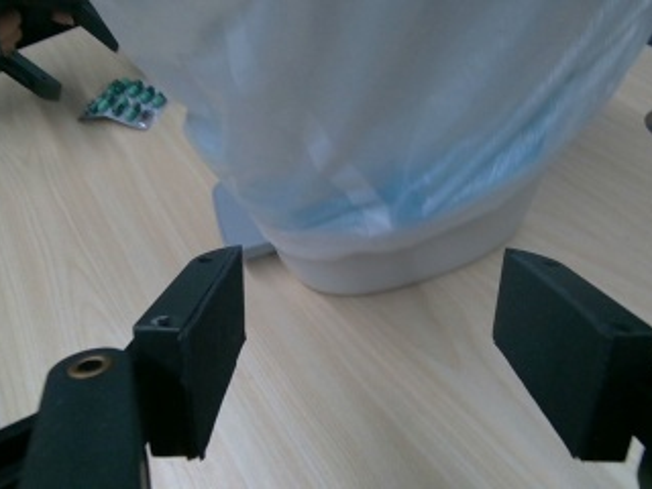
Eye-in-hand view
Q: Does the gap between the lens and the spot at (538, 43) exceed 10 cm?
(A) Yes
(B) No
A: (A)
Q: depth from camera for the spot at (650, 314)
(A) 26.2 cm
(B) 11.9 cm
A: (A)
Q: In this picture, how far from the camera is the spot at (479, 443)?
(A) 11.1 cm
(B) 23.1 cm
A: (B)
Q: Estimate how far the spot at (284, 337) lies from the spot at (288, 451) in the physical scene.
(A) 3.5 cm
(B) 6.7 cm
A: (B)
Q: Camera-to-spot at (288, 451) range?
(A) 23.8 cm
(B) 41.2 cm
A: (A)
Q: Work out how far the spot at (259, 302) is from the camera's viewpoint.
(A) 114.3 cm
(B) 225.6 cm
(C) 57.9 cm
(D) 29.3 cm
A: (D)
Q: Let me check the distance from the spot at (479, 443) to the spot at (463, 318).
(A) 5.0 cm
(B) 7.2 cm
(C) 10.3 cm
A: (B)
Q: What's the distance between the spot at (259, 302) and the spot at (538, 43)?
(A) 21.2 cm
(B) 11.0 cm
(C) 5.7 cm
A: (A)
